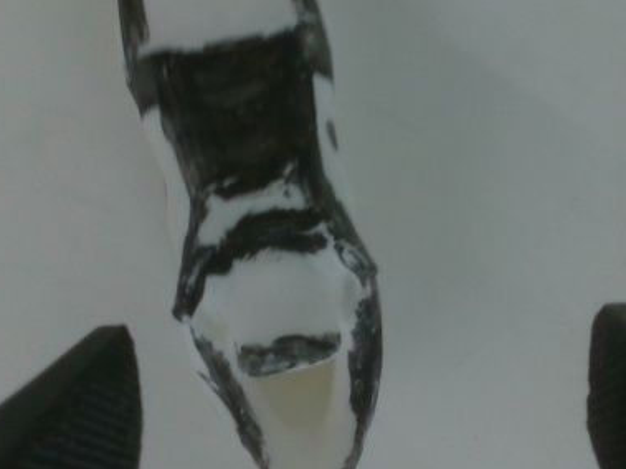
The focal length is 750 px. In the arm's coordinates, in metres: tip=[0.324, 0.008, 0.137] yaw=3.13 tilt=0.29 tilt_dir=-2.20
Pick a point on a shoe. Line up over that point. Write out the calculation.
Shoe: at (276, 311)
Where the gripper would land: (338, 285)
Error right in the picture ≈ -0.014 m
Error up in the picture ≈ -0.003 m
Picture right, in the arm's axes = (cos(yaw), sin(yaw)) = (cos(3.13), sin(3.13)) = (-1.000, 0.012)
Picture up, in the arm's axes = (-sin(yaw), cos(yaw)) = (-0.012, -1.000)
Move = error right × picture right + error up × picture up = -0.014 × (-1.000, 0.012) + (-0.003) × (-0.012, -1.000) = (0.014, 0.003) m
New position = tip + move = (0.324, 0.008) + (0.014, 0.003) = (0.338, 0.011) m
Length of the move = √(0.014² + 0.003²) = 0.014 m
Lined up before the move (within 0.02 m)? 0.014 < 0.02, so yes
